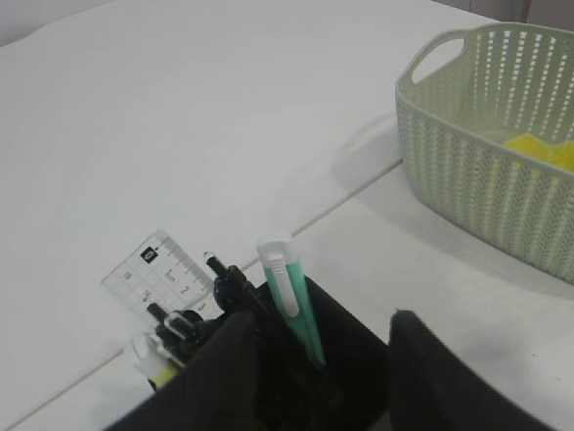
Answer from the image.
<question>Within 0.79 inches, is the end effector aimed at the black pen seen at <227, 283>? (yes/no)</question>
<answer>No</answer>
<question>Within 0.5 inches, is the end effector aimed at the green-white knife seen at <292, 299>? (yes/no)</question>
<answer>No</answer>
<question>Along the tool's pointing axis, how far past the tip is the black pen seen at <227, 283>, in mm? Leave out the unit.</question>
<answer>70</answer>
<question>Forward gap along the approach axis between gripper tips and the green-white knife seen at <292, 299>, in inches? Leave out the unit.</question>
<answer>3.0</answer>
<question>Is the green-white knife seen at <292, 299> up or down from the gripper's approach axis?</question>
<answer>down</answer>
